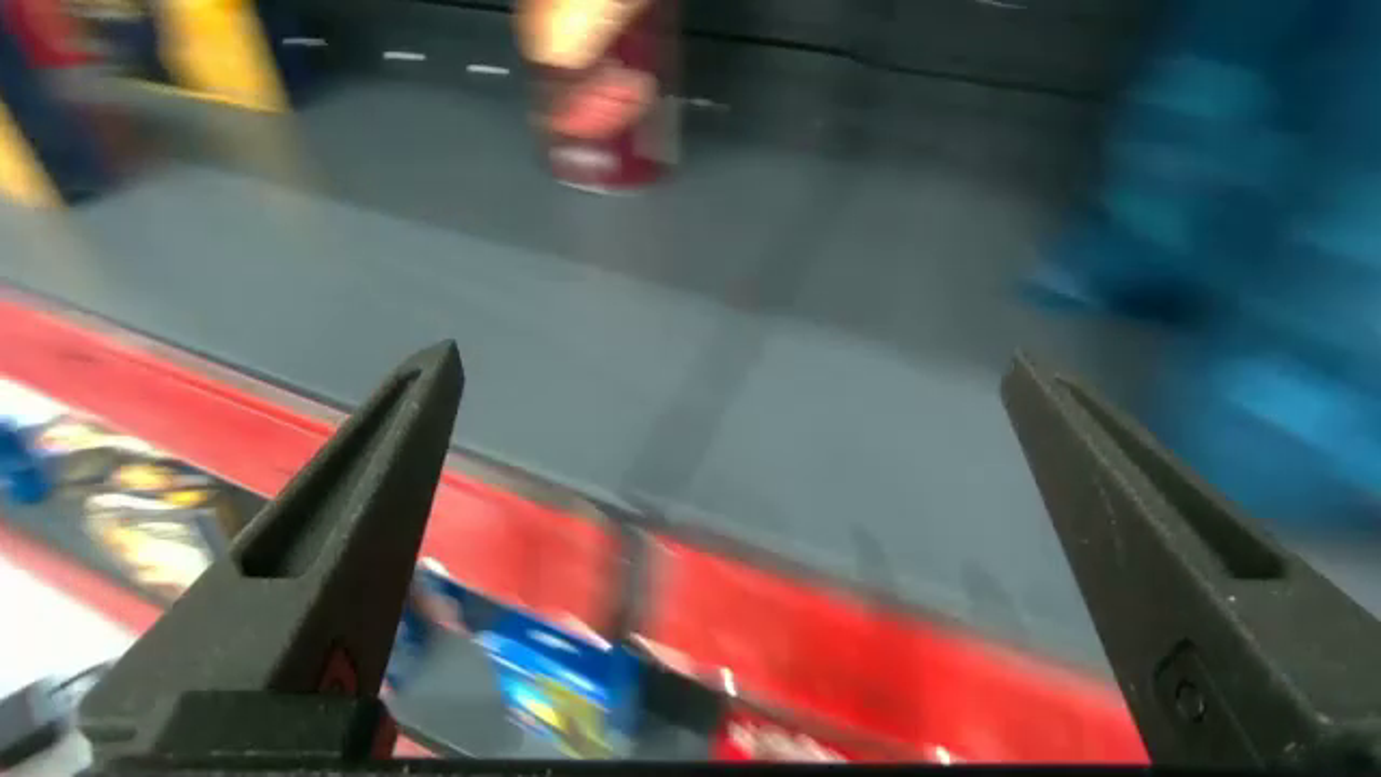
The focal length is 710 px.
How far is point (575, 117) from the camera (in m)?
0.38
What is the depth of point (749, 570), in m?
0.24
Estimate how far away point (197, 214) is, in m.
0.39
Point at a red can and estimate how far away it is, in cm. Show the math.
Position in the image: (596, 42)
Edge pixels: (537, 97), (671, 93)
Size in the image = sqrt((671 - 537)**2 + (97 - 93)**2) = 134 px
Actual size ~ 7.2 cm
Distance = focal length * actual size / size in the image = 710 * 7.2 / 134 = 38.1 cm
